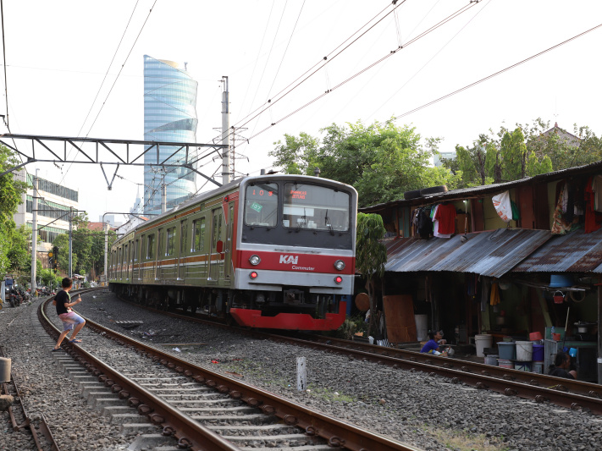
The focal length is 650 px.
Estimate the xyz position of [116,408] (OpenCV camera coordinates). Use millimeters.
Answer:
(-1770, 1753, 6196)

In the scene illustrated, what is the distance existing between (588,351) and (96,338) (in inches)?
370

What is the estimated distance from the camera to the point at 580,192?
38.7 feet

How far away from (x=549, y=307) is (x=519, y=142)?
24.8 m

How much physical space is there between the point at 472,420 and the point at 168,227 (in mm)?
13670

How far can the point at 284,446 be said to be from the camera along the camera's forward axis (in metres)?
5.05

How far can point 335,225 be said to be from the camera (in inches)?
516

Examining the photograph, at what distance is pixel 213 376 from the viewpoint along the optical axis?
7.74 metres

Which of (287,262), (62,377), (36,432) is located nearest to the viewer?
(36,432)

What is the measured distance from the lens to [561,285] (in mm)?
11251

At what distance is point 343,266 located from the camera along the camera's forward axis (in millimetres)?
13041

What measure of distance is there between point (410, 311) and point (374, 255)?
2.10m

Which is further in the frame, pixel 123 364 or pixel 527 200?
pixel 527 200

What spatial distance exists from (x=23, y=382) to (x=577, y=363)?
813cm

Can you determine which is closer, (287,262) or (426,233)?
(287,262)

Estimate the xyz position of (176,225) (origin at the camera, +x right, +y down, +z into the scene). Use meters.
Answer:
(-3.39, 0.00, 17.59)

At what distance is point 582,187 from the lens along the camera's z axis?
1186 cm

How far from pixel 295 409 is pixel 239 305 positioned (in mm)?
7392

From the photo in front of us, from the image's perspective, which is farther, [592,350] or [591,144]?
[591,144]

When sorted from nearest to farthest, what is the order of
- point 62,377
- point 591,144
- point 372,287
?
1. point 62,377
2. point 372,287
3. point 591,144

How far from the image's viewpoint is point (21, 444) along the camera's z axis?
17.4 feet

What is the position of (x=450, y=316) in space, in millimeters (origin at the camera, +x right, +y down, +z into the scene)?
(3882, 2347, 16758)

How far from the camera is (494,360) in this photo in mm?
11929
